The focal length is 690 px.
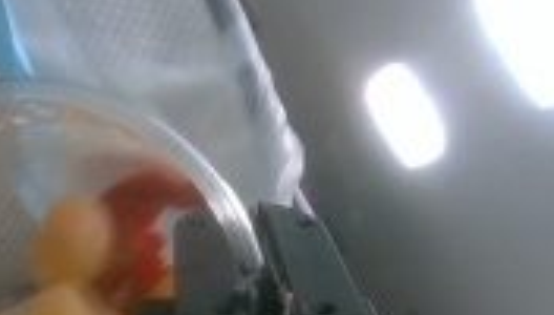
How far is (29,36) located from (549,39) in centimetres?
271.9

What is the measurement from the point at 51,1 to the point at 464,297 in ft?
11.06

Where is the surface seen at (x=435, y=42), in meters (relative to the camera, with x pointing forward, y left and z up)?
(2.974, -0.634, 0.464)

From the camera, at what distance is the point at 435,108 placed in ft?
10.14

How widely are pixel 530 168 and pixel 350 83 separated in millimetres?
898

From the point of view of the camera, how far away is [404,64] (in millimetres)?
3116

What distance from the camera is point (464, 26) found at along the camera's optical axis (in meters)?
2.86

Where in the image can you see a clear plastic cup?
[17, 294]

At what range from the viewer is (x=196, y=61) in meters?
0.20

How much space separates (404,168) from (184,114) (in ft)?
10.45

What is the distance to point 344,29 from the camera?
326.1 cm

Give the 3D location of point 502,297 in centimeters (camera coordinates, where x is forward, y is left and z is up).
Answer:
(318.4, -98.9, -63.2)

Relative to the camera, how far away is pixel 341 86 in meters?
3.40

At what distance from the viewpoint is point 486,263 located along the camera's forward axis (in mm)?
3184

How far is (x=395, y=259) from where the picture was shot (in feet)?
11.72
